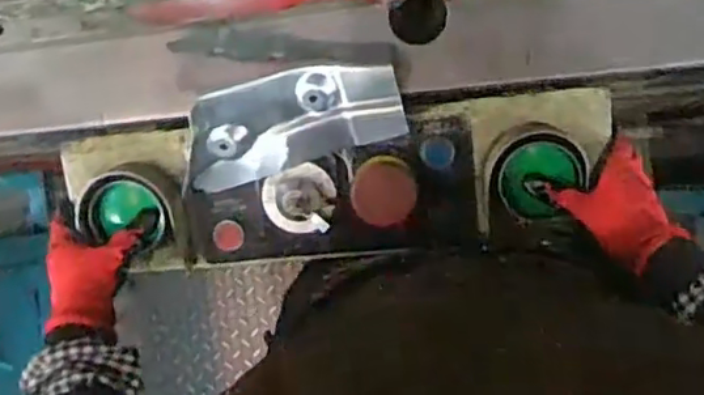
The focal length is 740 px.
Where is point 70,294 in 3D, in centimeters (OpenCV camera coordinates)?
(-23.8, 8.2, 62.2)

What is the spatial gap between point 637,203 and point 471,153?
14.6 centimetres

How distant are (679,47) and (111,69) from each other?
74.0 cm

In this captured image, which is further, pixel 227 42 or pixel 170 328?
pixel 170 328

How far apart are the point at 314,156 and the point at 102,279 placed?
0.214m

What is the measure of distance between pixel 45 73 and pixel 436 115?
381 millimetres

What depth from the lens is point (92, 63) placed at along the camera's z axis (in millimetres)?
727

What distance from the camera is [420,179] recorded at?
0.663 metres

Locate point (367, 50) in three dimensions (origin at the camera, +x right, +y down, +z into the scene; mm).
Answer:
(13, -127, 632)

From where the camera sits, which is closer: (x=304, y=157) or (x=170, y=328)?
(x=304, y=157)

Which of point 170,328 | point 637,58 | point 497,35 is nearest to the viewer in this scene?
point 497,35

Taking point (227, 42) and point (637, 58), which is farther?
point (637, 58)

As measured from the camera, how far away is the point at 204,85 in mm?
620

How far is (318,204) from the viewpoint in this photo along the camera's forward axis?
669 mm

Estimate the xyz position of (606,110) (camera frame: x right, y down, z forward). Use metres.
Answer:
(0.220, -0.075, 0.635)

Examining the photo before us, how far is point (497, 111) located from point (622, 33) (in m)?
0.476

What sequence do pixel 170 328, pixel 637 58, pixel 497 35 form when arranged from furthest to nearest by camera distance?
1. pixel 170 328
2. pixel 637 58
3. pixel 497 35

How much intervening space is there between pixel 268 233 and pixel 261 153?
0.079 meters

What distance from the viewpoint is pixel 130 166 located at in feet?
2.260

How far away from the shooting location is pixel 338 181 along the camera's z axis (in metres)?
0.668

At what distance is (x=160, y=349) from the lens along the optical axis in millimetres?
1397

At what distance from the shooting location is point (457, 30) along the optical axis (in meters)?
0.629

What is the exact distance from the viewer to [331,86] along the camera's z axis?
633 mm
